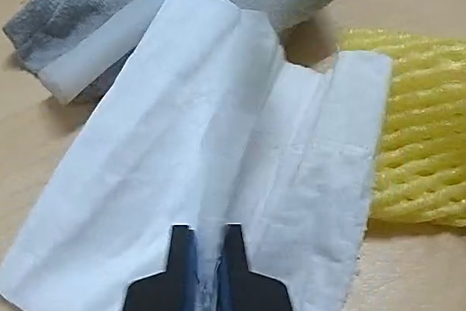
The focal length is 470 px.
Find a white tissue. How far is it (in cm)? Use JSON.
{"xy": [206, 133], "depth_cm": 12.8}
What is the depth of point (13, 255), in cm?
12.3
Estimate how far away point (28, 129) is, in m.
0.163
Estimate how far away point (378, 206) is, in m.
0.127
